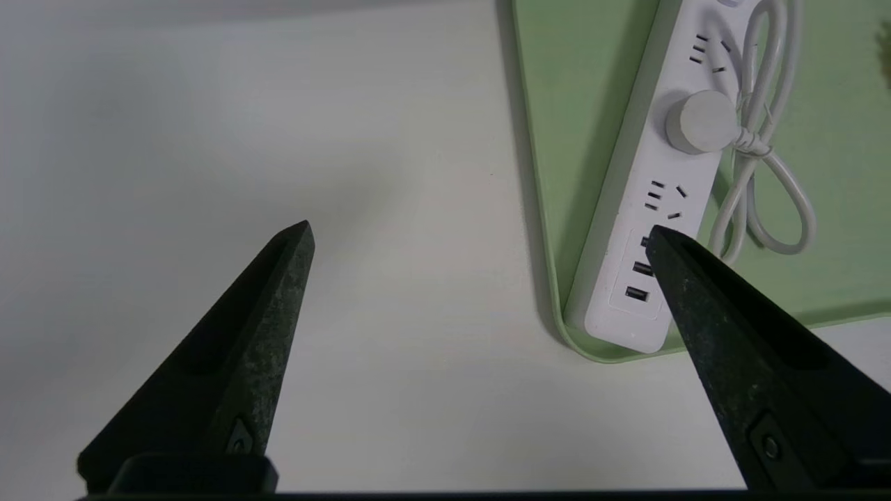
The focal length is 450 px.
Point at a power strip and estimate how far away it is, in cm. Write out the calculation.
Location: (657, 183)
Edge pixels: (614, 150), (713, 181)
Apparent size = sqrt((713 - 614)**2 + (181 - 150)**2) = 104 px
Physical size ~ 5.5 cm
Depth = focal length * physical size / apparent size = 450 * 5.5 / 104 = 23.8 cm
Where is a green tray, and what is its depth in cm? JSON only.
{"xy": [580, 35], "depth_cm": 27.0}
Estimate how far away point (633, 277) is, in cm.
24.1
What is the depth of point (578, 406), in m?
0.27
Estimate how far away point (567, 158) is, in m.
0.27
